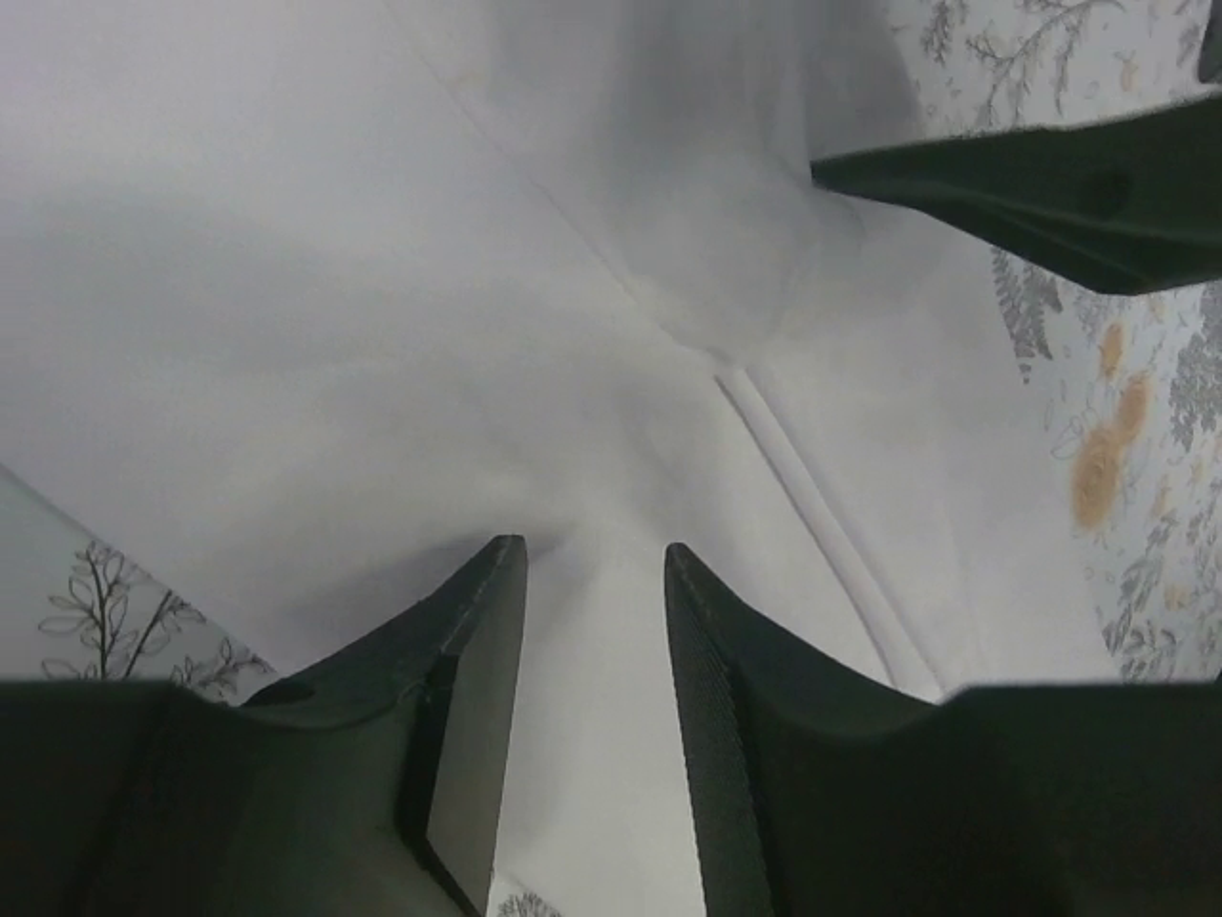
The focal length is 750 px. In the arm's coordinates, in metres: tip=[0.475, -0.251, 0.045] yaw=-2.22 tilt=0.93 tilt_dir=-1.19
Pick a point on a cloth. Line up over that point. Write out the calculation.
Cloth: at (384, 285)
Spot straight below the gripper: (532, 535)
Error right in the picture ≈ -0.033 m
Error up in the picture ≈ 0.053 m
Picture right, in the arm's axes = (cos(yaw), sin(yaw)) = (cos(-2.22), sin(-2.22)) = (-0.605, -0.797)
Picture up, in the arm's axes = (-sin(yaw), cos(yaw)) = (0.797, -0.605)
Move = error right × picture right + error up × picture up = -0.033 × (-0.605, -0.797) + 0.053 × (0.797, -0.605) = (0.062, -0.006) m
Goal = tip + move = (0.475, -0.251) + (0.062, -0.006) = (0.537, -0.257) m
Distance to move = √(0.062² + (-0.006)²) = 0.062 m
Lined up to begin with (within 0.02 m)? 0.062 ≥ 0.02, so no
